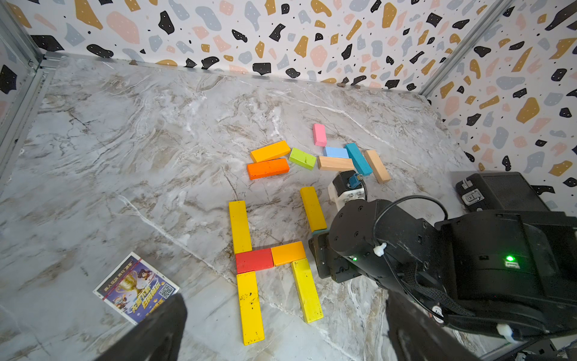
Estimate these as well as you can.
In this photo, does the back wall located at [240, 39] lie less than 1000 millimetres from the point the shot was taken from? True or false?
True.

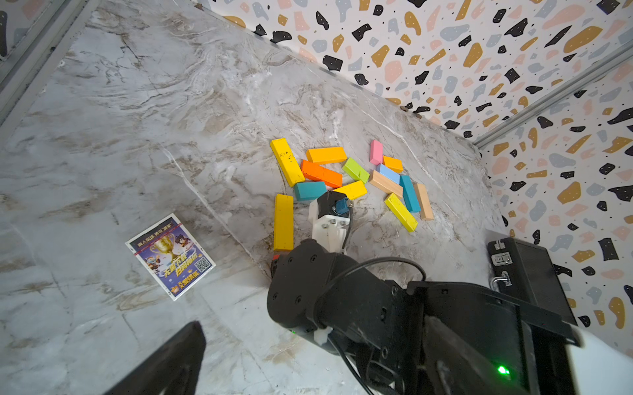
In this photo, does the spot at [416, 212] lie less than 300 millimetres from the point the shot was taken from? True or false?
False.

